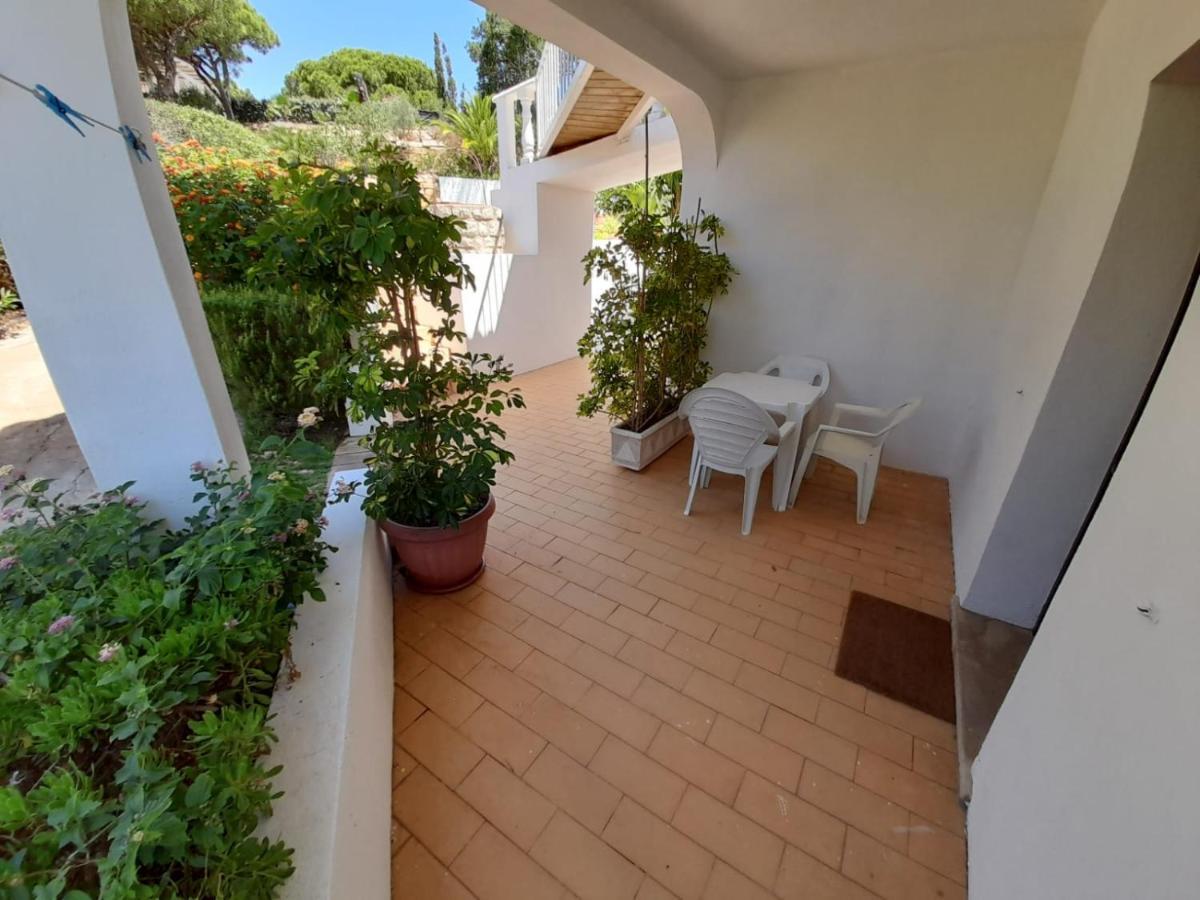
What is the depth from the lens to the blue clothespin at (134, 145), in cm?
120.3
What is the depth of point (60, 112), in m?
1.050
